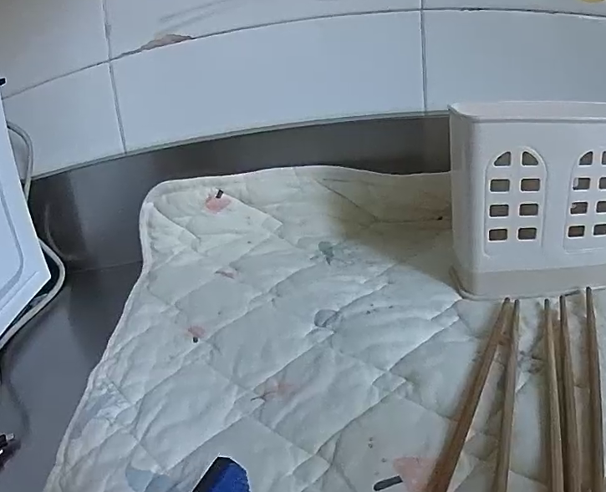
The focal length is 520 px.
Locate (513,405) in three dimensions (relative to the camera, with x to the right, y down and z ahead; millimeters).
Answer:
(120, 91, 268)

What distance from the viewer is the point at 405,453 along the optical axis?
25.2 cm

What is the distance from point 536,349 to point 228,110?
385 mm

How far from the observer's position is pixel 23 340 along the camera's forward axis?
47.7cm

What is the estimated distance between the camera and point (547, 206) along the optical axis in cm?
34.1

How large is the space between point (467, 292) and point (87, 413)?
0.301m

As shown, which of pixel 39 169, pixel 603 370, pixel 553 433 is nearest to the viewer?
pixel 553 433

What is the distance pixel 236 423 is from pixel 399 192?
0.946 feet

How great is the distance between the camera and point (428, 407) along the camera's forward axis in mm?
281

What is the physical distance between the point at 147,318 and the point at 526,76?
0.432 metres

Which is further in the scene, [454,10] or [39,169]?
[39,169]

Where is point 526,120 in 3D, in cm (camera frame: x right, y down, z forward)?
(14.5, -8.9, 31.8)

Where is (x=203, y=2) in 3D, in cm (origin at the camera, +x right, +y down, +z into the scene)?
(-11.4, -25.0, 48.4)

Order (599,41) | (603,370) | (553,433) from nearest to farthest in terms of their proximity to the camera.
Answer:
(553,433) → (603,370) → (599,41)

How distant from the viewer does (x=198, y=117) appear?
1.763 ft

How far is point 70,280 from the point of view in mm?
579

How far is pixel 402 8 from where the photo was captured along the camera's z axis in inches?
18.38

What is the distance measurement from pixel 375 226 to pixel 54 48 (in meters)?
0.425

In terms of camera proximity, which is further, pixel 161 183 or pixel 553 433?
pixel 161 183

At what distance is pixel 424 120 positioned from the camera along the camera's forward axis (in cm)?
49.1

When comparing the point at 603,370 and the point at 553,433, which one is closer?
the point at 553,433

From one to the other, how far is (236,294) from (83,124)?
0.293 metres

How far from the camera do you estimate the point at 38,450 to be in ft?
1.055
